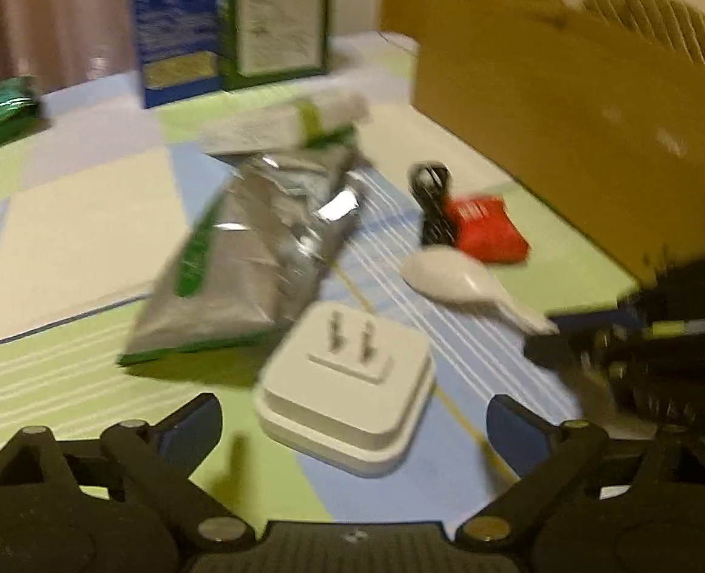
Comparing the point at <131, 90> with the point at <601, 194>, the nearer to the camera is the point at <601, 194>.
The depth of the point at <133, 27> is 34.9 cm.
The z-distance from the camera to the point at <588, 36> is 41.1 cm.
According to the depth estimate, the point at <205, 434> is 12.5 cm from the camera.
